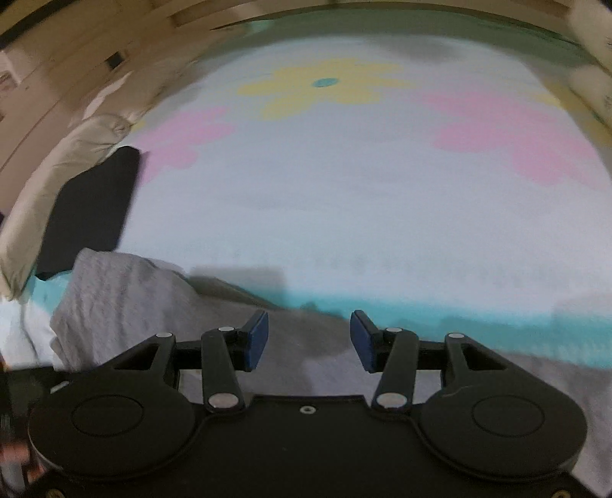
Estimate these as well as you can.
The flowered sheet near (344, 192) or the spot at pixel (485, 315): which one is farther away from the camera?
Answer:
the flowered sheet near (344, 192)
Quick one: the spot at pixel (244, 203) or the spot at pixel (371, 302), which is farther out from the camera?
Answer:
the spot at pixel (244, 203)
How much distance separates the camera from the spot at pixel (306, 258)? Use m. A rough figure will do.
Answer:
0.26 metres
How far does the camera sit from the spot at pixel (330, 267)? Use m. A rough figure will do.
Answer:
0.25 metres
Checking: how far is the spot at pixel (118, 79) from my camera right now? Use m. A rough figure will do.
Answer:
0.63 metres
